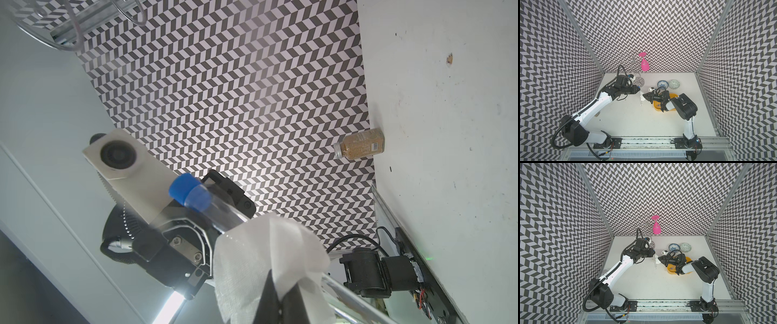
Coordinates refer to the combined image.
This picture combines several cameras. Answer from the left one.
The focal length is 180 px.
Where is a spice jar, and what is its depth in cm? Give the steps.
Pixel: (359, 144)
Endpoints: (356, 133), (362, 157)
Span in pixels = √((362 - 356)² + (157 - 133)²) = 25 px
Actual span ≈ 6.0 cm
Depth = focal length · actual span / span in pixels = 180 · 6.0 / 25 = 43.2 cm
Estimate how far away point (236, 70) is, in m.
0.58
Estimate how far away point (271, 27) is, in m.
0.52
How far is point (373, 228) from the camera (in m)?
0.74
